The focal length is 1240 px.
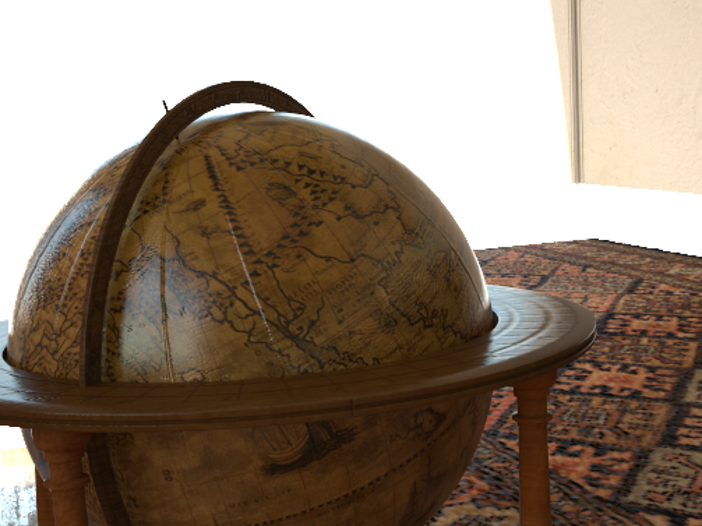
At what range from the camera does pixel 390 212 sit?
207 centimetres

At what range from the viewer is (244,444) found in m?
1.92

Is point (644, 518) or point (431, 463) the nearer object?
point (431, 463)

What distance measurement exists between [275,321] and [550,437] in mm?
3241

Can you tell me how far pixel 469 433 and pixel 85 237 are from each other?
29.0 inches

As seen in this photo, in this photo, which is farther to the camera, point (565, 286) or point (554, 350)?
point (565, 286)

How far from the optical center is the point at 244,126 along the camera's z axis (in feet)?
7.06

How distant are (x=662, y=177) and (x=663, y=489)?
13.4 m

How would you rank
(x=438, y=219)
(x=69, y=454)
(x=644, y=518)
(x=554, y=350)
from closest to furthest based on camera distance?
(x=69, y=454), (x=554, y=350), (x=438, y=219), (x=644, y=518)

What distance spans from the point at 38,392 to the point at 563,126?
18305mm

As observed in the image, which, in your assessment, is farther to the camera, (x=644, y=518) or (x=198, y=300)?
(x=644, y=518)

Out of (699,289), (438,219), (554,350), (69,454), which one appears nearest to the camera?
(69,454)

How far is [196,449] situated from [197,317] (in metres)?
0.21

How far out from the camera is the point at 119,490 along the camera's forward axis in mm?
1977

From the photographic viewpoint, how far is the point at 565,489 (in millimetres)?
4293

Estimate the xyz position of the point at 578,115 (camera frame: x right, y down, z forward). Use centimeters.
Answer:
(351, -227, 1930)

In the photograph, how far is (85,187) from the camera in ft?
7.08

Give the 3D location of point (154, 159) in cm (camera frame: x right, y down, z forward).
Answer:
(-32, -17, 206)

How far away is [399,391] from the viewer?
5.81 feet

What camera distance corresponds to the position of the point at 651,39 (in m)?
17.1

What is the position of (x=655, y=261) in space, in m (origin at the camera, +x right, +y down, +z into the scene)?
(2.44, -0.01, 9.95)

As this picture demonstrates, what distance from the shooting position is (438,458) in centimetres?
209

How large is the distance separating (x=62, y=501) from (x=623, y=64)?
1689 cm
